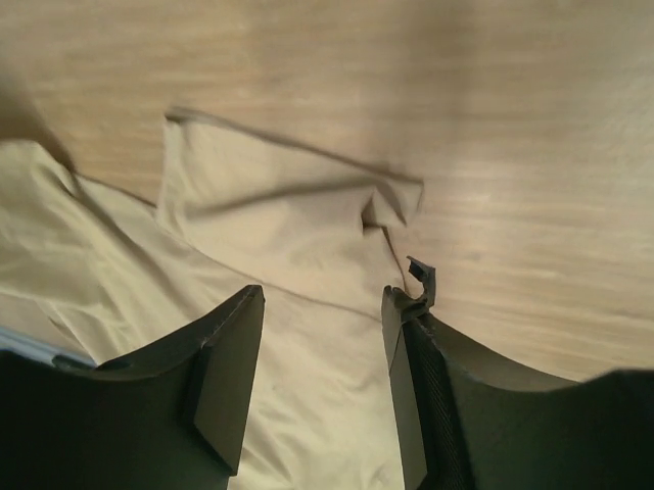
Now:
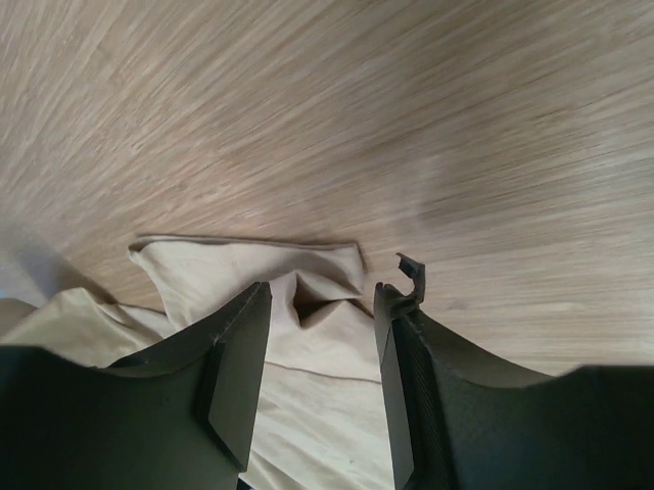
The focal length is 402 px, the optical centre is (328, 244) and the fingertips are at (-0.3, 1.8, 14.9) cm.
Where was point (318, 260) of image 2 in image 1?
[385, 188]
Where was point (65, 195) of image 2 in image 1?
[102, 35]
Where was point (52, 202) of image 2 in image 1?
[71, 34]
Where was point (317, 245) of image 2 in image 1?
[387, 175]
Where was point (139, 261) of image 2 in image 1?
[170, 136]
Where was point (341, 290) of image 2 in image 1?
[396, 218]
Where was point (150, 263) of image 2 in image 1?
[181, 142]
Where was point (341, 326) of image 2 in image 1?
[367, 250]
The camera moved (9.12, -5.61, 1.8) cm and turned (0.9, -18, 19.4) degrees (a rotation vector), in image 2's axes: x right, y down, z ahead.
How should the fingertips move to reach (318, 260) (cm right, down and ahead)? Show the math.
Same point in image 1: (385, 188)
Lens distortion: small
With the camera's turn undone = (385, 188) rotated by (-0.9, 18, -19.4) degrees = (498, 150)
Shift in x = 498 − 318 = 180 px
Pixels from centre = 498 − 328 = 170 px
Depth = (focal length × move right − pixels from centre × move ahead) / shift = (402 × 9.12 − 170 × 1.8) / 180 = (3666.24 − 306) / 180 = 3360.24 / 180 = 18.7 cm
Right of the camera = (x − centre x) × depth / focal length = (318 − 328) × 18.7 / 402 = -0.5 cm
Down from the camera = (y − centre y) × depth / focal length = (260 − 244) × 18.7 / 402 = 0.7 cm
Offset = (right, down, depth) − fingertips = (-0.5, 0.7, 18.7) − (-0.3, 1.8, 14.9) = (-0.2, -1.1, 3.8) cm
Is that point where the fingertips would close? no
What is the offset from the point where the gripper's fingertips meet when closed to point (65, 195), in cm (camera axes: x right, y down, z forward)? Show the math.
Same point in image 1: (102, 35)
Lens distortion: small
With the camera's turn undone = (102, 35) rotated by (-0.9, 18, -19.4) degrees = (201, 125)
Shift in x = 201 − 65 = 136 px
Pixels from centre = 201 − 328 = -127 px
Depth = (focal length × move right − pixels from centre × move ahead) / shift = (402 × 9.12 − (-127) × 1.8) / 136 = (3666.24 − (-228.6)) / 136 = 3894.84 / 136 = 28.6 cm
Right of the camera ≈ -18.9 cm
Down from the camera ≈ -3.6 cm
Offset = (right, down, depth) − fingertips = (-18.9, -3.6, 28.6) − (-0.3, 1.8, 14.9) = (-18.6, -5.4, 13.7) cm
Is that point where the fingertips would close? no
